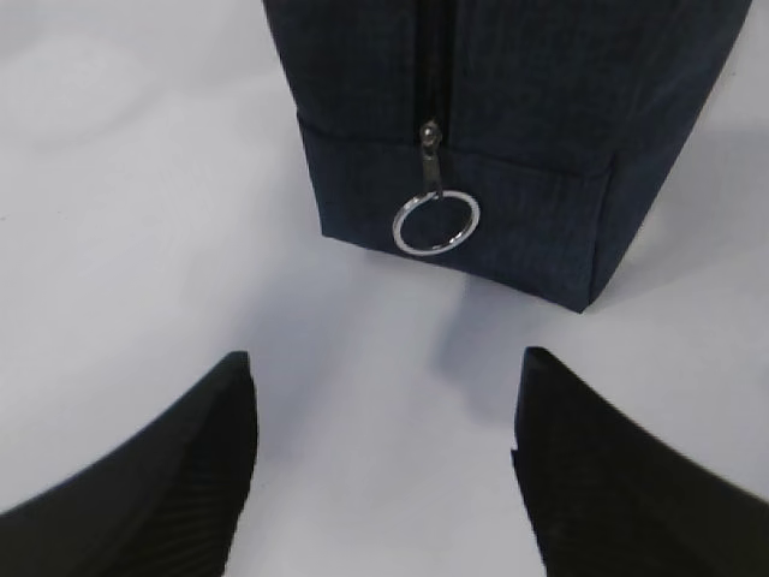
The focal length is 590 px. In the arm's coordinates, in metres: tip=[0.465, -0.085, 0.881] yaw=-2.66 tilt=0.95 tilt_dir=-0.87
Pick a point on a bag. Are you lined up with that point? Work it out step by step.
Bag: pixel (541, 114)
Where the gripper would land if it went straight down: (465, 475)
Offset right in the image ≈ 0.042 m
Offset up in the image ≈ 0.072 m
Image right, in the arm's axes = (cos(yaw), sin(yaw)) = (cos(-2.66), sin(-2.66)) = (-0.886, -0.463)
Image up, in the arm's axes = (-sin(yaw), cos(yaw)) = (0.463, -0.886)
Move = offset right × image right + offset up × image up = 0.042 × (-0.886, -0.463) + 0.072 × (0.463, -0.886) = (-0.004, -0.083) m
Goal = tip + move = (0.465, -0.085) + (-0.004, -0.083) = (0.461, -0.168) m
Length of the move = √((-0.004)² + (-0.083)²) = 0.083 m
Lined up (within 0.02 m)? 0.083 ≥ 0.02, so no
